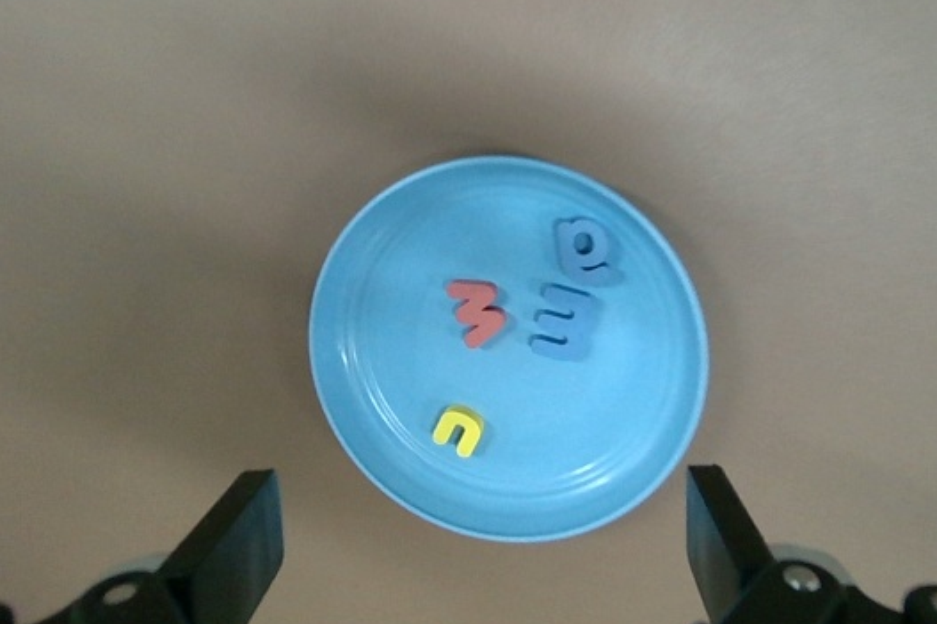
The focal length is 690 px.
(1) How far is the round blue plastic plate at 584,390 from the end of the gripper fingers, in mm?
Solution: The Euclidean distance from the gripper fingertips to the round blue plastic plate is 192 mm.
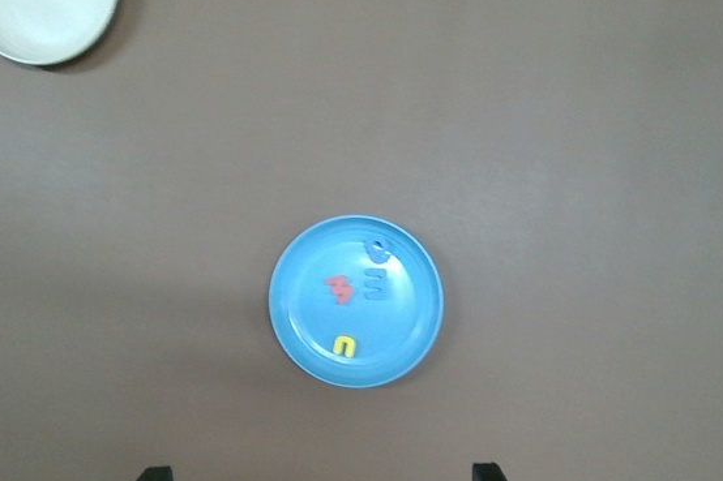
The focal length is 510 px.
(2) How far is the round blue plastic plate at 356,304 from the end of the gripper fingers, in mm?
Solution: The Euclidean distance from the gripper fingertips to the round blue plastic plate is 430 mm.
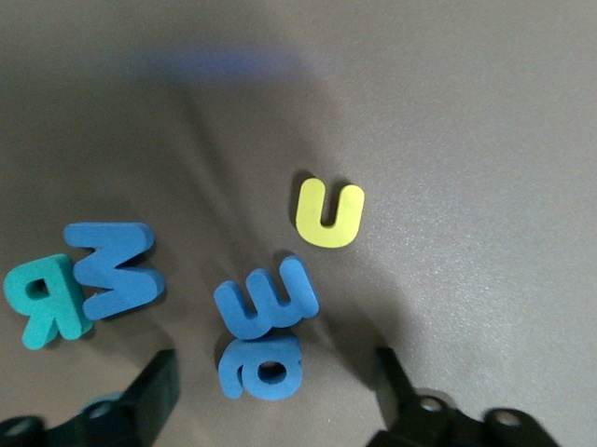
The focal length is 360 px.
(3) How far is the blue letter at 133,286 from the end of the gripper fingers, in mm?
Solution: The Euclidean distance from the gripper fingertips to the blue letter at 133,286 is 69 mm.
